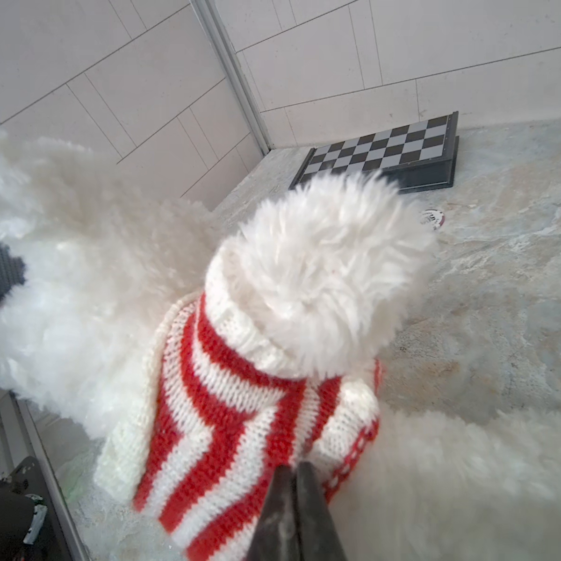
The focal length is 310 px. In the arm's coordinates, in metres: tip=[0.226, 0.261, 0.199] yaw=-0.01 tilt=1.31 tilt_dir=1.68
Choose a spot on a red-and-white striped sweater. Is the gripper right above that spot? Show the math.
Red-and-white striped sweater: pixel (240, 421)
Going straight down, the gripper lands: below the picture
Offset right in the picture ≈ -0.009 m
Offset up in the picture ≈ 0.013 m
Picture right, in the arm's axes = (cos(yaw), sin(yaw)) = (cos(-0.01), sin(-0.01)) = (1.000, -0.010)
Picture up, in the arm's axes = (-sin(yaw), cos(yaw)) = (0.010, 1.000)
Move = offset right * picture right + offset up * picture up = -0.009 * (1.000, -0.010) + 0.013 * (0.010, 1.000) = (-0.009, 0.013) m
Goal = tip + move = (0.226, 0.261) + (-0.009, 0.013) = (0.217, 0.274) m
Length of the move = sqrt((-0.009)^2 + 0.013^2) = 0.016 m
Lined up (within 0.02 m)? 0.016 < 0.02, so yes
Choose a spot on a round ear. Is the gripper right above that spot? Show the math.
Round ear: pixel (333, 248)
Going straight down, the gripper lands: below the picture
Offset right in the picture ≈ 0.034 m
Offset up in the picture ≈ 0.037 m
Picture right, in the arm's axes = (cos(yaw), sin(yaw)) = (cos(-0.01), sin(-0.01)) = (1.000, -0.010)
Picture up, in the arm's axes = (-sin(yaw), cos(yaw)) = (0.010, 1.000)
Move = offset right * picture right + offset up * picture up = 0.034 * (1.000, -0.010) + 0.037 * (0.010, 1.000) = (0.034, 0.037) m
Goal = tip + move = (0.226, 0.261) + (0.034, 0.037) = (0.260, 0.298) m
Length of the move = sqrt(0.034^2 + 0.037^2) = 0.050 m
Lined up (within 0.02 m)? 0.050 >= 0.02, so no
